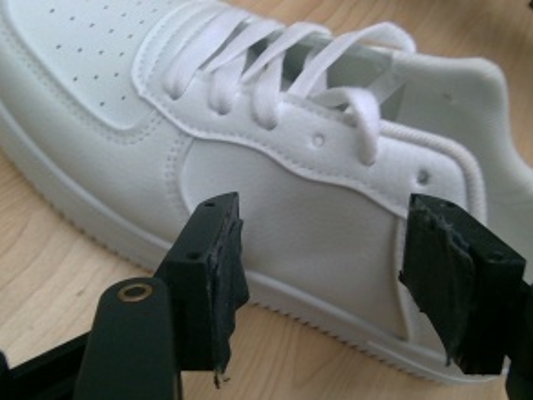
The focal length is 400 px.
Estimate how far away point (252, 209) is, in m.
0.124
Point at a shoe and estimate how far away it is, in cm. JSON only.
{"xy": [163, 103], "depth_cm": 12.8}
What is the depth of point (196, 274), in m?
0.073
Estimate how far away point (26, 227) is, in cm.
15.6
